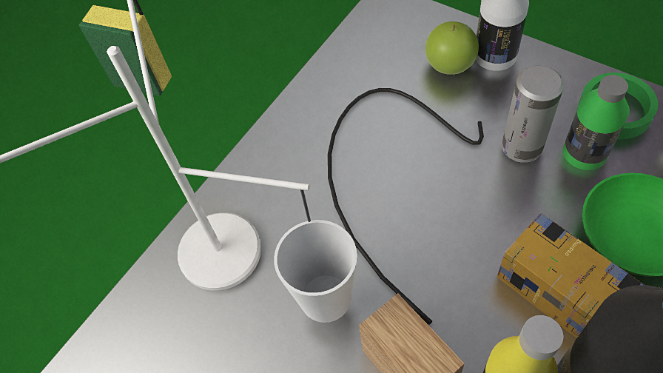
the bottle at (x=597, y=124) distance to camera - 75.4 cm
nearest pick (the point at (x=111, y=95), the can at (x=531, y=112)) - the can at (x=531, y=112)
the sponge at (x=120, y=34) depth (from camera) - 64.6 cm
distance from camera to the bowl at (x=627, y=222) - 78.3 cm
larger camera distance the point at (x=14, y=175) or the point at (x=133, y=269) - the point at (x=14, y=175)
